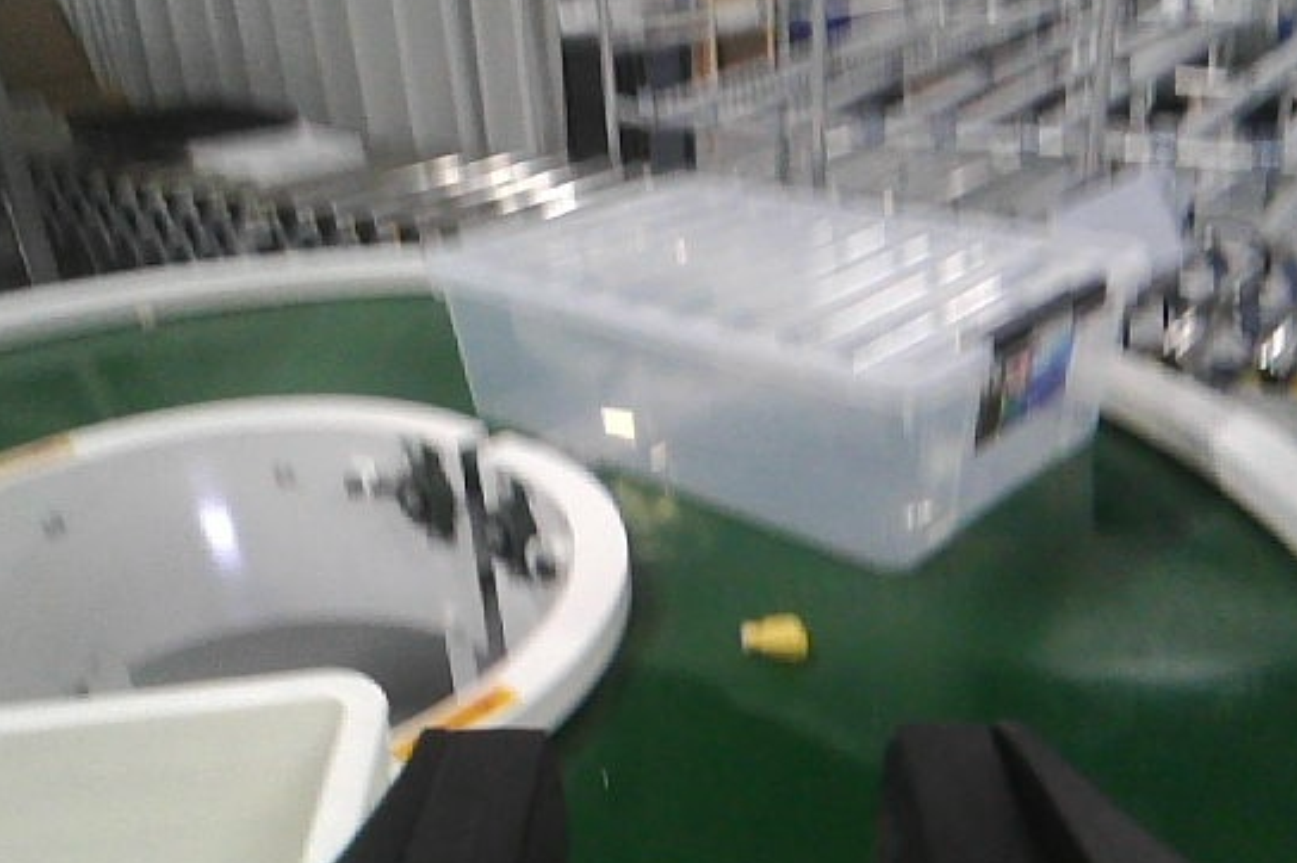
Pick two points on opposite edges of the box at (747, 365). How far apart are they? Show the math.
True span: about 62.2 cm
Edge pixels: (454, 320), (1095, 419)
Apparent span = sqrt((1095 - 454)^2 + (419 - 320)^2) = 649 px
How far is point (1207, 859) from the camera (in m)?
0.629
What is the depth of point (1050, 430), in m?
1.036
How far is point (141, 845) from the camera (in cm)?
45.5
